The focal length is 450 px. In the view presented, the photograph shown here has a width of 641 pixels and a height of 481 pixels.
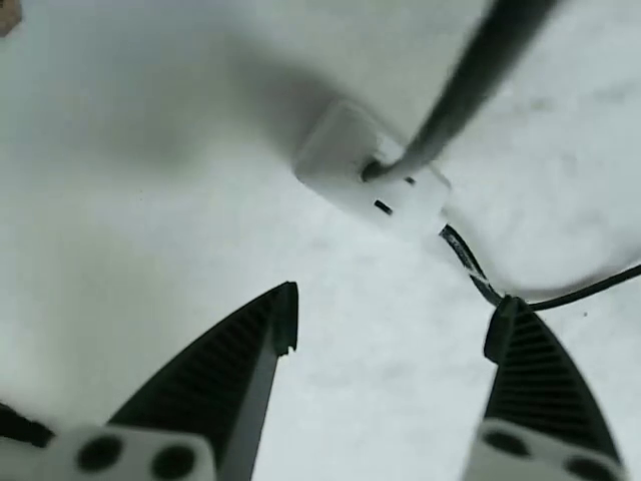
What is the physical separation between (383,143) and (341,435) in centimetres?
12.5

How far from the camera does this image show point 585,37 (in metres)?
0.167

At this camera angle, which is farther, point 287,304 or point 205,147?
point 205,147

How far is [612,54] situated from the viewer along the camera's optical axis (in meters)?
0.171

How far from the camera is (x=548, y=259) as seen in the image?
191mm

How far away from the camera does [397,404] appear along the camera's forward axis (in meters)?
0.199

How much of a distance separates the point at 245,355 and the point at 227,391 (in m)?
0.011

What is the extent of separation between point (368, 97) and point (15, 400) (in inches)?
6.66

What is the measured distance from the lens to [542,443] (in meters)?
0.075

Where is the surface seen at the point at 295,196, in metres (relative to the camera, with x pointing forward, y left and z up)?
(0.165, 0.007, 0.014)

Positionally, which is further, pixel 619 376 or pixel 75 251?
pixel 619 376

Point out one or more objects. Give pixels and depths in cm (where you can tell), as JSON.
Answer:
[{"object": "black cable", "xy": [471, 74]}, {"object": "small white outlet block", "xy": [336, 150], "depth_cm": 16.3}]

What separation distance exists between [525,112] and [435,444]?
148 millimetres

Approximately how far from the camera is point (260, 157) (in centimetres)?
15.9

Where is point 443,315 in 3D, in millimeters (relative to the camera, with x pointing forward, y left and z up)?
(190, -54, -33)

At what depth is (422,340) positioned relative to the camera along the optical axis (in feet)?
0.630

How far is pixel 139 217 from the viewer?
15.7 centimetres

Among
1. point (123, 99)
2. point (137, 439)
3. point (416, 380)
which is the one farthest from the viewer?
point (416, 380)
